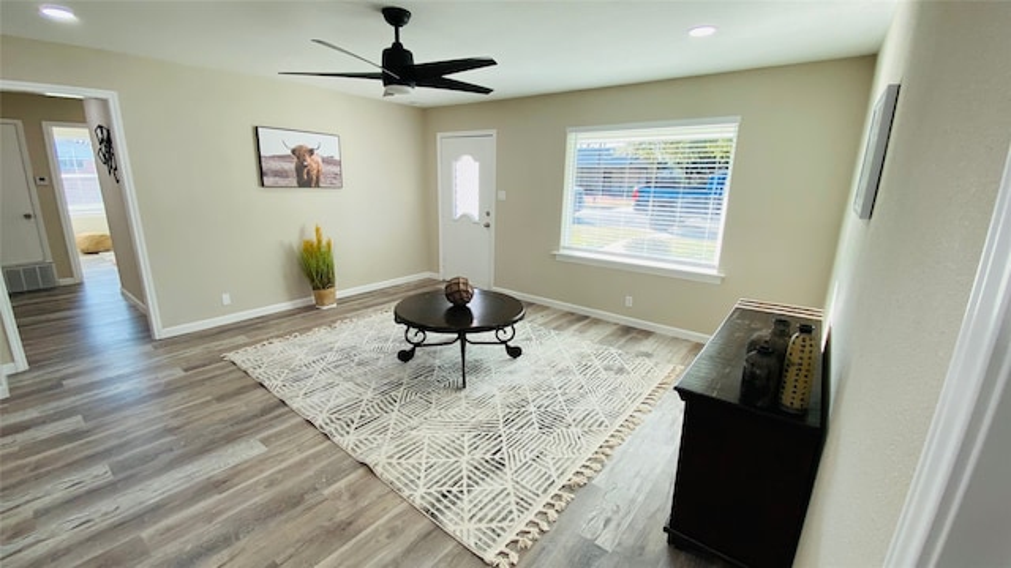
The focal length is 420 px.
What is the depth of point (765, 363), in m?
1.500
